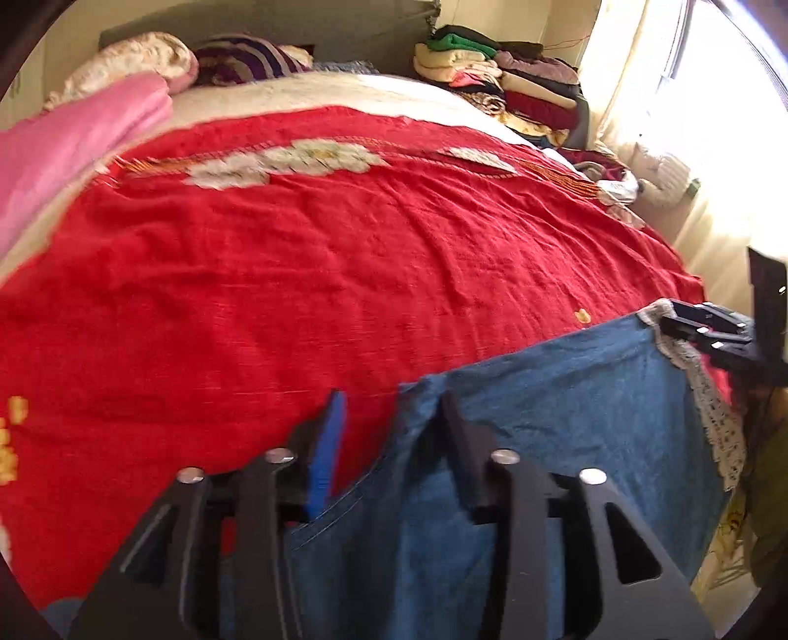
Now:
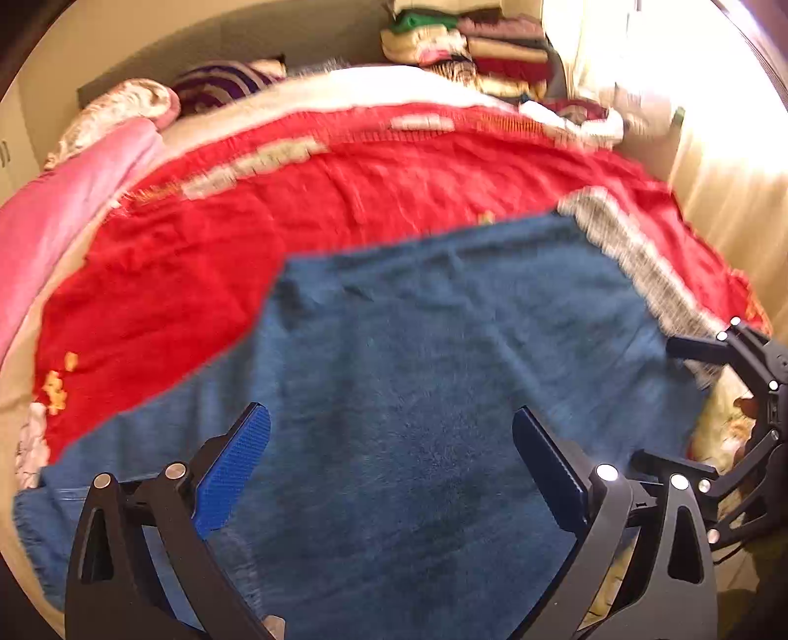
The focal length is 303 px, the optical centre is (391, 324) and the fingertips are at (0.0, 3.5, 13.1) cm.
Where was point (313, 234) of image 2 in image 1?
[400, 302]
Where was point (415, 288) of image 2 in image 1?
[555, 423]
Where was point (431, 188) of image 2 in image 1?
[524, 256]
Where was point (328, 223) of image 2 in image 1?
[417, 286]
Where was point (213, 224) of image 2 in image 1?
[237, 241]
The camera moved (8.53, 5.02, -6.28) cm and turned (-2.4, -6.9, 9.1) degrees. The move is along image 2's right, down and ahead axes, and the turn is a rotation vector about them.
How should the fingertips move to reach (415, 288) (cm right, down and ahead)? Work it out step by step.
In image 1: (555, 423)
Lens distortion: too large to triangulate
Estimated depth ≈ 17.5 cm
Right of the camera = (x − centre x) × depth / focal length = (415 − 391) × 17.5 / 303 = 1.4 cm
Down from the camera = (y − centre y) × depth / focal length = (288 − 324) × 17.5 / 303 = -2.1 cm
From the fingertips = (right, down, depth) − fingertips = (1.4, -2.1, 17.5) − (0.0, 3.5, 13.1) = (1.4, -5.6, 4.4) cm
Would closing now pinch that exact spot? no
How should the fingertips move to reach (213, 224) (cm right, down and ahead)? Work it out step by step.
In image 1: (237, 241)
Lens distortion: too large to triangulate
Estimated depth ≈ 23.7 cm
Right of the camera ≈ -16.8 cm
Down from the camera ≈ -9.4 cm
From the fingertips = (right, down, depth) − fingertips = (-16.8, -9.4, 23.7) − (0.0, 3.5, 13.1) = (-16.8, -12.9, 10.6) cm
Would closing now pinch that exact spot? no
